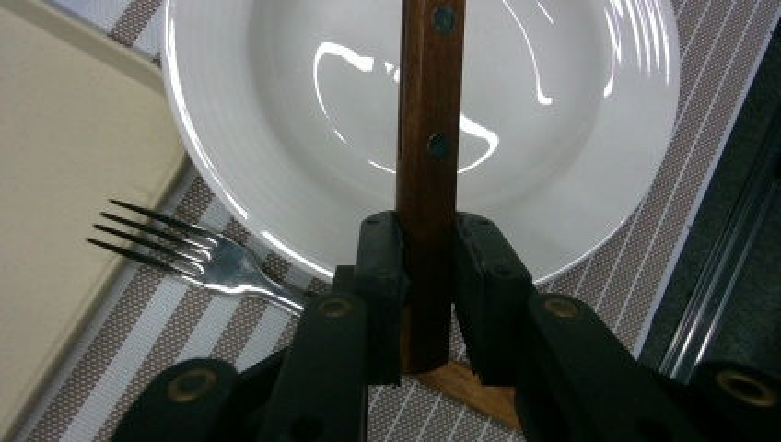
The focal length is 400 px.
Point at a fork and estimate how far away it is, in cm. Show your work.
Position in the image: (207, 258)
Endpoints: (191, 283), (212, 232)
Apparent span = √((212 − 191)² + (283 − 232)²) = 55 px
True span ≈ 2.4 cm
Depth = focal length × true span ÷ apparent span = 400 × 2.4 ÷ 55 = 17.5 cm
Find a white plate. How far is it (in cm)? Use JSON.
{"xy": [282, 67], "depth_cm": 17.2}
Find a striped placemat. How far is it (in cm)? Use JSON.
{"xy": [161, 325], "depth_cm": 17.0}
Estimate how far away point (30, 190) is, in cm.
16.8
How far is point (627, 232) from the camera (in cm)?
20.0
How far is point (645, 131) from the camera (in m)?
0.166
